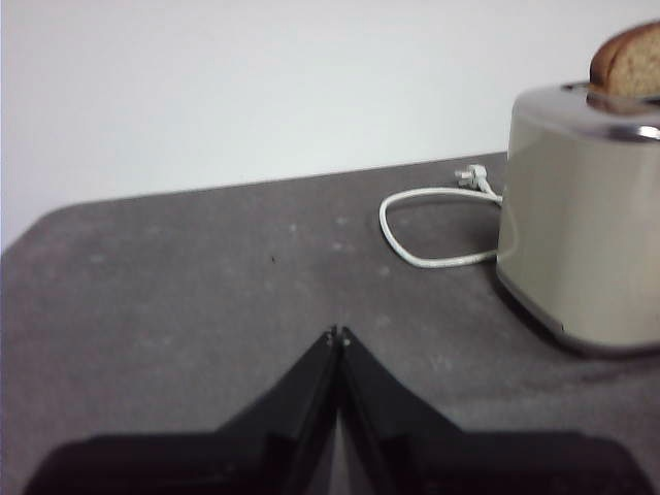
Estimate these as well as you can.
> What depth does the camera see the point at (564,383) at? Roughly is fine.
13 inches
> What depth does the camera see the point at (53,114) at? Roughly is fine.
28 inches
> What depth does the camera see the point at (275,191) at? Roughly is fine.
29 inches
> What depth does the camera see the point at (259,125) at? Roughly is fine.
30 inches
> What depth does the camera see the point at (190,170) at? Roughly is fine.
30 inches
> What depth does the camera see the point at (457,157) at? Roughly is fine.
33 inches
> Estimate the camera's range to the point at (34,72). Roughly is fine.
26 inches
